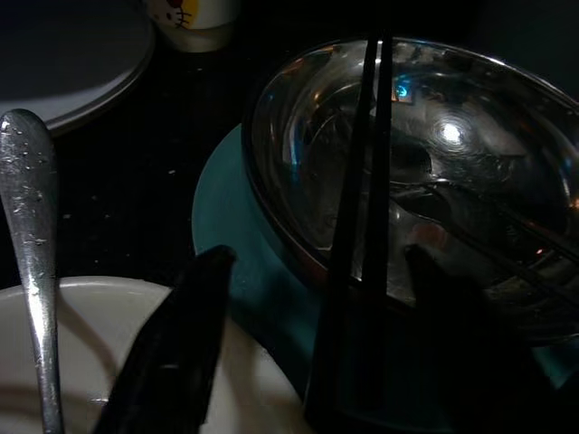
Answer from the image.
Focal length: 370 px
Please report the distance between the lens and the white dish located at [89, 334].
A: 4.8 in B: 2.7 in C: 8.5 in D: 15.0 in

A

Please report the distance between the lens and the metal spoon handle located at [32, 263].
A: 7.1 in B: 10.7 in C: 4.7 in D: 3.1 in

C

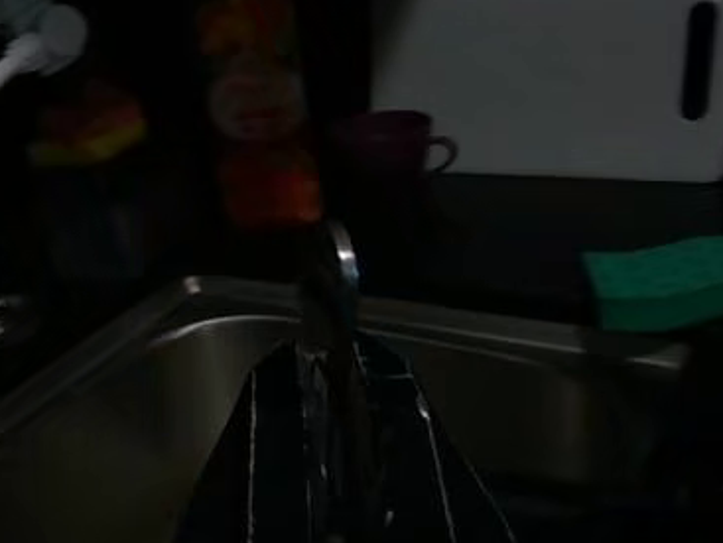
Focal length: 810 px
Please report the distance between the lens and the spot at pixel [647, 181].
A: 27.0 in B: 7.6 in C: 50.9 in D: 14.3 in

A

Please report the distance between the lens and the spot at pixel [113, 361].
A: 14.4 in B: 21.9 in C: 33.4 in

B

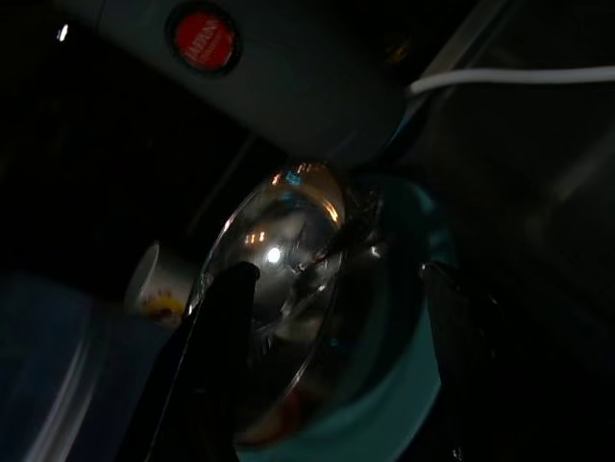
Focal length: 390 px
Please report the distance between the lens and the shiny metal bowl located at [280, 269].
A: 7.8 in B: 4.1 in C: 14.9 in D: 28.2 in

A

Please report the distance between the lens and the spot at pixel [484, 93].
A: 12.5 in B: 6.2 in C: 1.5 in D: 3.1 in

A

